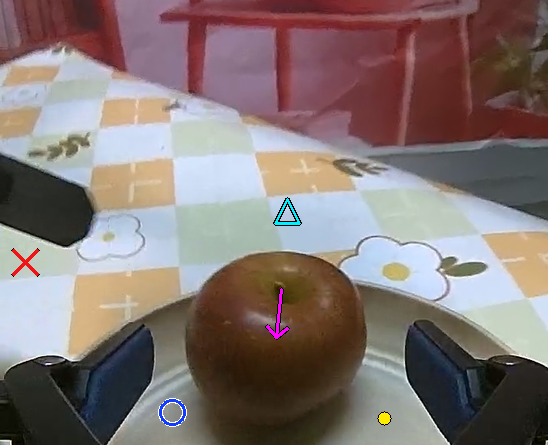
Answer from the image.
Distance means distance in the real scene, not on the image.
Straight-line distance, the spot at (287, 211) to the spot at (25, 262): 15.0 cm.
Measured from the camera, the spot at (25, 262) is 29.6 cm away.
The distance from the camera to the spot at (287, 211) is 32.7 cm.
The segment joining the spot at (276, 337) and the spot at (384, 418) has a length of 6.1 cm.
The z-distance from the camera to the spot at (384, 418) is 20.8 cm.
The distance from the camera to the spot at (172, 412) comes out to 21.5 cm.
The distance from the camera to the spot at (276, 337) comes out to 18.3 cm.
